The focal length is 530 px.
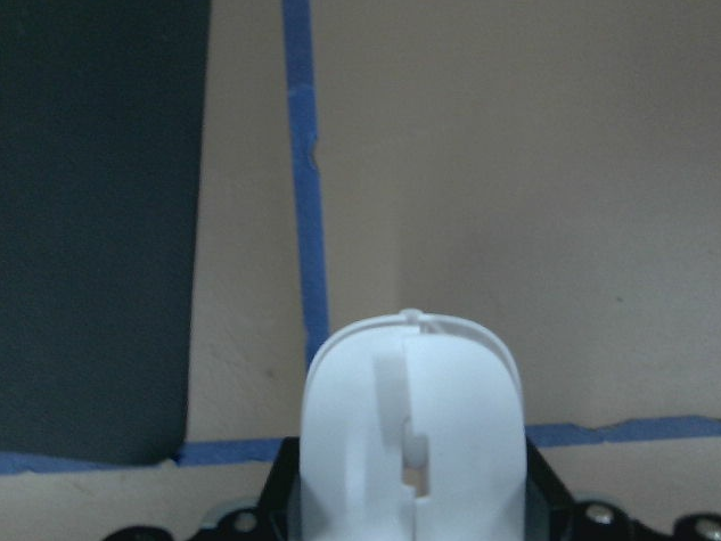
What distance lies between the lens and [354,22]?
19.5 cm

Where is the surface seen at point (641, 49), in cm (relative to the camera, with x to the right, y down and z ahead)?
(10.9, -8.6, 20.4)

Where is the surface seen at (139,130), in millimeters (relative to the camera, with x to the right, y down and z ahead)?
(-82, -52, 197)

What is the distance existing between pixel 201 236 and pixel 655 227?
0.587 feet

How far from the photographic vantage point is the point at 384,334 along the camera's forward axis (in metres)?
0.131

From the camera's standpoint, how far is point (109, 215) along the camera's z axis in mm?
200

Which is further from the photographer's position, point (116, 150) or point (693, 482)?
point (693, 482)

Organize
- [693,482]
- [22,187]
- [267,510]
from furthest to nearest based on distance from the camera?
[693,482]
[22,187]
[267,510]

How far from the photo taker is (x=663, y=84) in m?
0.206

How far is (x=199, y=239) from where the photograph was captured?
0.203 meters

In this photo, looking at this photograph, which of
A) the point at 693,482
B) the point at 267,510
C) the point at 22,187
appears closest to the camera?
the point at 267,510

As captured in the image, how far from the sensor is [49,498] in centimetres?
21.0

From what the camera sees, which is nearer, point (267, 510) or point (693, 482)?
point (267, 510)

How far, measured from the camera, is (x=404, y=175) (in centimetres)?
20.2

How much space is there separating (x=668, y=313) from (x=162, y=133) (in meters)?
0.211

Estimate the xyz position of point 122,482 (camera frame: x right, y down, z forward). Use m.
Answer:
(-0.095, 0.085, 0.212)

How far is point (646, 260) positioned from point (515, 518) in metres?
0.129

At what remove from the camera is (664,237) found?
21.1 cm

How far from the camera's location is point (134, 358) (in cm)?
20.5

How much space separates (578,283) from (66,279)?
0.198 metres

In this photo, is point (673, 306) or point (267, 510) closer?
point (267, 510)

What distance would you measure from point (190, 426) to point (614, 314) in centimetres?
17.5

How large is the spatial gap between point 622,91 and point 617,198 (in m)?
0.041
